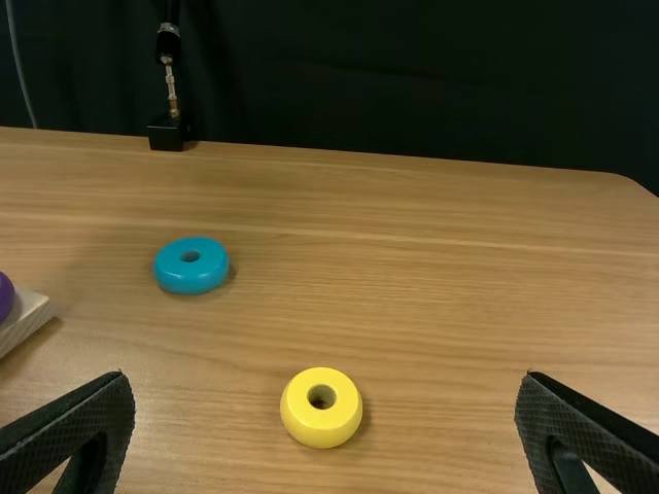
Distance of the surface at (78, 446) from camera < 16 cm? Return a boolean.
True
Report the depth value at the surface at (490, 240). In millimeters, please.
Its depth is about 433 mm.
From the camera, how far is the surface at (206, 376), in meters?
Roughly 0.268 m.
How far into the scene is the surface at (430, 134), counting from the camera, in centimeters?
The camera is 68.9 cm from the surface at (430, 134).
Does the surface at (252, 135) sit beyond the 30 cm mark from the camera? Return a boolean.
True
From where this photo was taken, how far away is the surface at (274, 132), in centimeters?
It's about 70.8 cm away.
